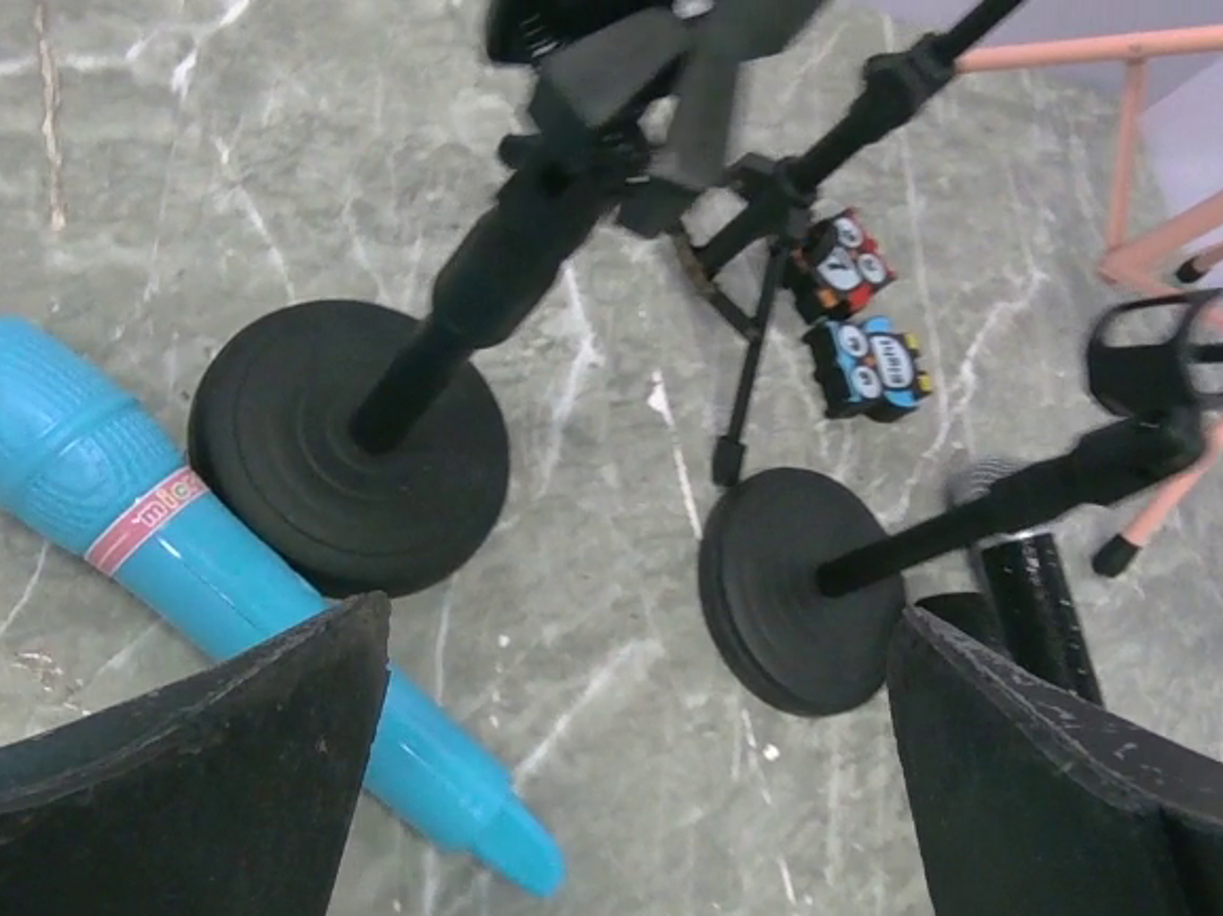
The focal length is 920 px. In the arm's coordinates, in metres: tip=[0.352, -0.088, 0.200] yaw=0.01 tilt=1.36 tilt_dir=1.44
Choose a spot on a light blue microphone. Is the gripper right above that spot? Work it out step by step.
Light blue microphone: pixel (49, 434)
Going straight down, the gripper lands at: (342, 769)
Offset right in the image ≈ -0.099 m
Offset up in the image ≈ 0.071 m
Image right, in the arm's axes = (cos(yaw), sin(yaw)) = (cos(0.01), sin(0.01)) = (1.000, 0.010)
Image up, in the arm's axes = (-sin(yaw), cos(yaw)) = (-0.010, 1.000)
Move = offset right × image right + offset up × image up = -0.099 × (1.000, 0.010) + 0.071 × (-0.010, 1.000) = (-0.100, 0.070) m
New position = tip + move = (0.352, -0.088) + (-0.100, 0.070) = (0.252, -0.018) m
Length of the move = √((-0.100)² + 0.070²) = 0.122 m
Lined up (within 0.02 m)? 0.122 ≥ 0.02, so no
